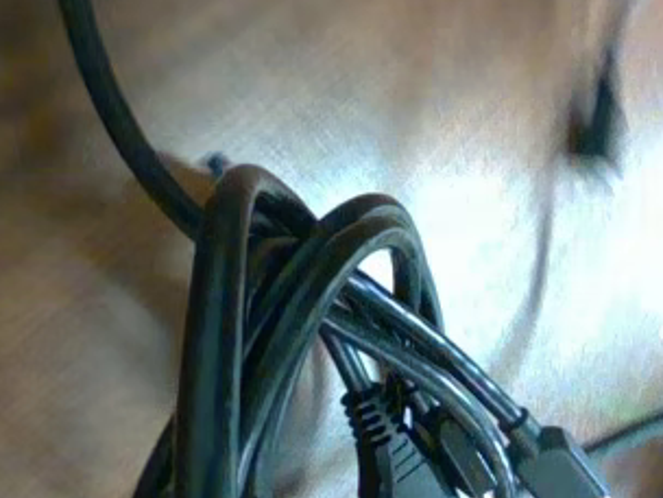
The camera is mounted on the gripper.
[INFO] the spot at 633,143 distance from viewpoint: 32.5 centimeters.
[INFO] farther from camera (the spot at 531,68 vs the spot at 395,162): The spot at 531,68.
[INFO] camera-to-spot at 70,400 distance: 13.7 centimeters.
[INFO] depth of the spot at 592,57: 29.5 centimeters.
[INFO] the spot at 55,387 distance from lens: 13.5 centimeters.
